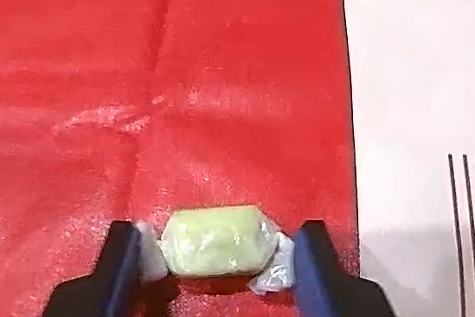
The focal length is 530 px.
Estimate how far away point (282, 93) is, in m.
0.157
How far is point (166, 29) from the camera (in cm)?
17.5
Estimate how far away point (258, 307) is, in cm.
12.1
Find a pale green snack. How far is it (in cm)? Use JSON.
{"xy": [215, 239], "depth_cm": 11.8}
